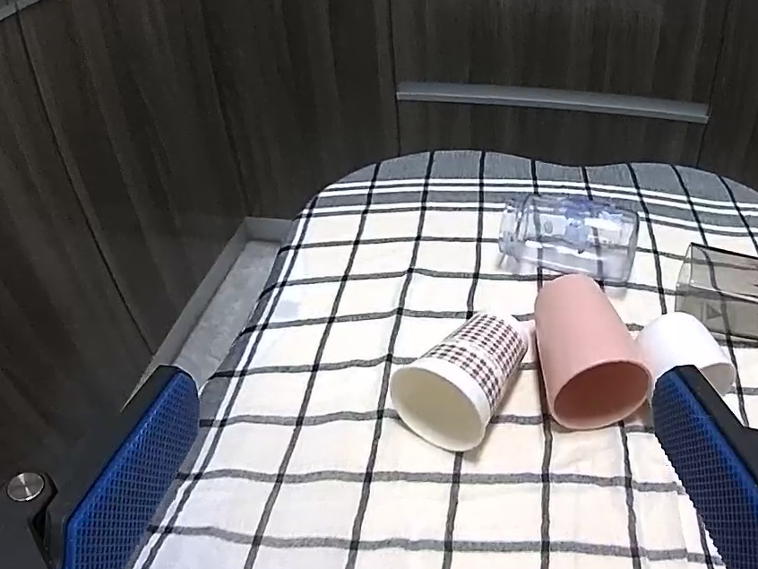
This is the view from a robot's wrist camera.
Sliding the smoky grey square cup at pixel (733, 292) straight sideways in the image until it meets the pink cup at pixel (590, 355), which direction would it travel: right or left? Left
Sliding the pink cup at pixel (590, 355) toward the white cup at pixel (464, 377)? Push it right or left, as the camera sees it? Left
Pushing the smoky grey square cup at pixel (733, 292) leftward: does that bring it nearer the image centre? Yes
